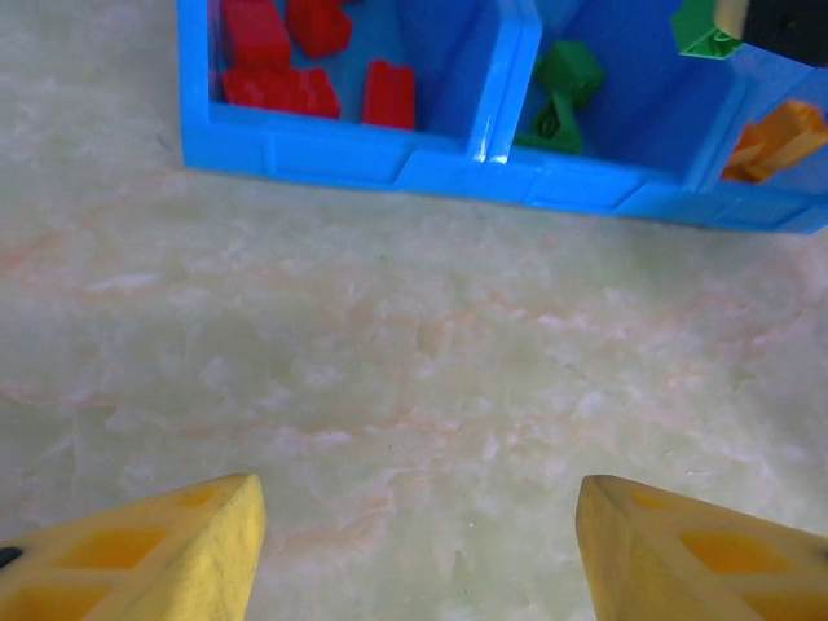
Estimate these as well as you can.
Would a 0.059 m slot accommodate the green lego near column 571, row 71 widthwise? Yes or no?
Answer: yes
How far does the green lego near column 571, row 71 lie from the point of view of this shot?
Answer: 0.382 m
